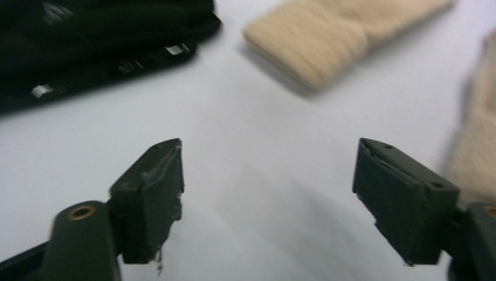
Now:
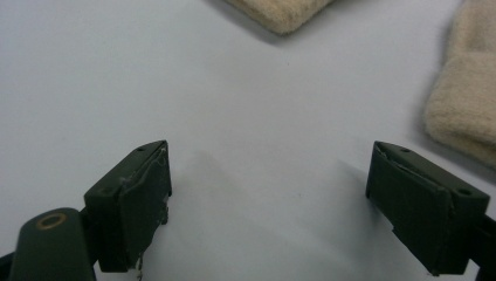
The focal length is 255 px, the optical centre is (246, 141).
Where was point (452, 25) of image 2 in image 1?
[472, 84]
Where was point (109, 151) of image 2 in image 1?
hidden
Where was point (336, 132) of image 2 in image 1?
hidden
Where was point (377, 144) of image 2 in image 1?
on the gripper
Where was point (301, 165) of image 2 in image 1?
[333, 218]
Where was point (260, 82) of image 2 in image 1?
[294, 136]
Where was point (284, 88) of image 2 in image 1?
[317, 142]
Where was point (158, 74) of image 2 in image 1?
[204, 125]
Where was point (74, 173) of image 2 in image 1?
hidden
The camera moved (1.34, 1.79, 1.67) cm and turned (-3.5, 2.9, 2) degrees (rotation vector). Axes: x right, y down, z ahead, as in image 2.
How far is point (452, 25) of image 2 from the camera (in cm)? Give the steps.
In image 1: (472, 84)
Lens distortion: small
Corrected for the turn = (472, 84) rotated by (3.5, -2.9, -2) degrees = (451, 63)
Parallax in y = 63 - 25 = 38 px
Pixels from centre = 63 - 141 = -78 px
Depth = (focal length · move down - pixels from centre · move ahead) / parallax = (255 · 1.79 - (-78) · 1.67) / 38 = (456.45 - (-130.26)) / 38 = 586.71 / 38 = 15.4 cm
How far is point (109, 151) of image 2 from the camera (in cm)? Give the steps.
In image 1: hidden, so can't triangulate
Depth by eye ≈ 11.4 cm
